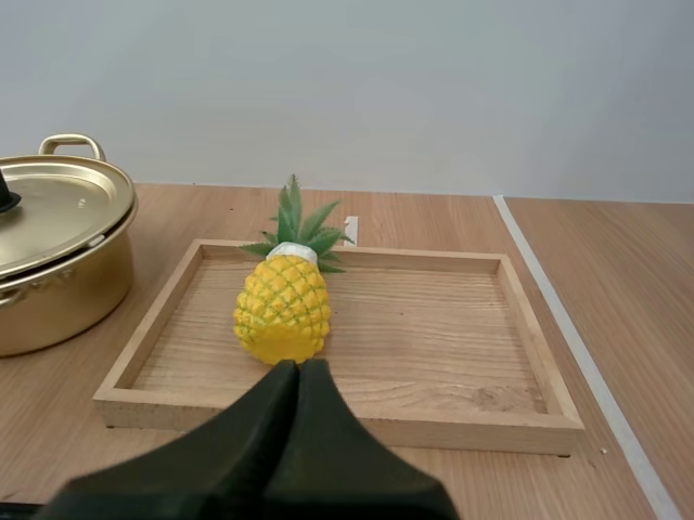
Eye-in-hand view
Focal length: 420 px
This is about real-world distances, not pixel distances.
straight-line distance pixel (162, 170) to pixel (531, 432): 45.5 centimeters.
sensor-to-pixel (50, 429) distance: 23.7 centimeters.
distance from camera to pixel (162, 170): 48.5 centimeters.
depth of pixel (90, 140): 35.7 centimeters.
excess range of pixel (635, 179) relative to pixel (10, 379): 19.9 centimeters.
3D dist pixel (10, 379) to pixel (635, 179): 59.4 centimeters.
